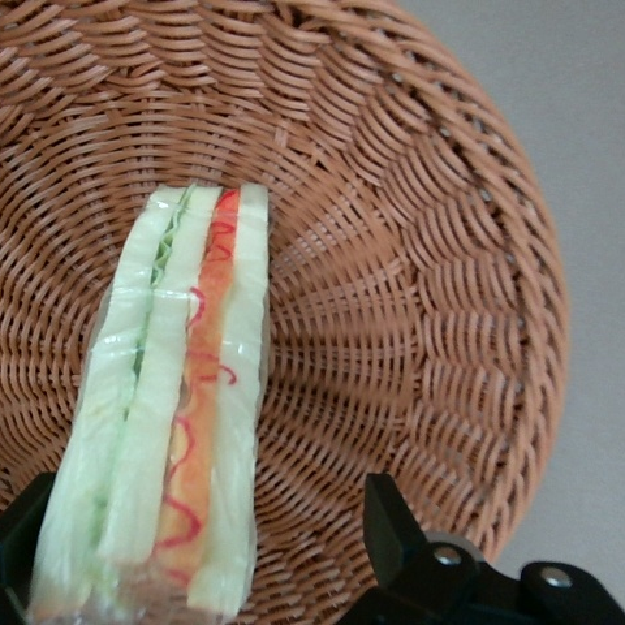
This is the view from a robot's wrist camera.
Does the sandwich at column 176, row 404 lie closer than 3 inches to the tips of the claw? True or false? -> True.
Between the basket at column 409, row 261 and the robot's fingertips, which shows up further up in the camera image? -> The basket at column 409, row 261.
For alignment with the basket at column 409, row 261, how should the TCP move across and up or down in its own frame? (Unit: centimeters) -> Right by 7.6 centimeters; up by 6.8 centimeters.
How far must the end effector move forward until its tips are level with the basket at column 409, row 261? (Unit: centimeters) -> ~5.9 centimeters.
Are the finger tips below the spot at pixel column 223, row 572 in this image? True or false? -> False.
